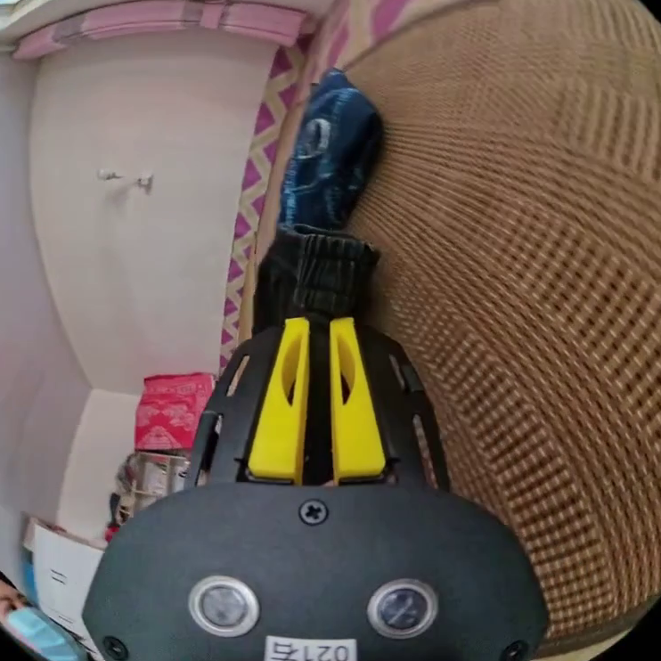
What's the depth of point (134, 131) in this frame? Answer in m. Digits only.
1.07

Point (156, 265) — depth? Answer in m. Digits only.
1.86

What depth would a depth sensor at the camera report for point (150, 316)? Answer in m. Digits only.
2.21

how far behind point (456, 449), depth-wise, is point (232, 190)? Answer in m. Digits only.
1.49

